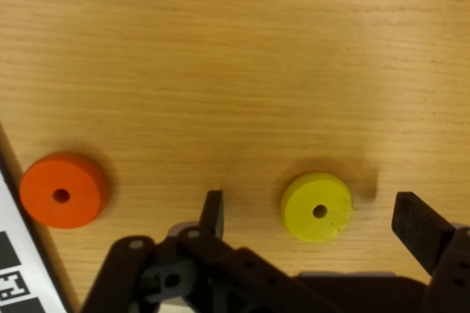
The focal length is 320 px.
Question: If the photo is rotated 180 degrees, on which side of the orange disc near (63,184) does the yellow disc near (316,203) appear, left or right?
Answer: left

Question: If the left and right halves of the photo were swapped, would the yellow disc near (316,203) end up in the right half?
Answer: no

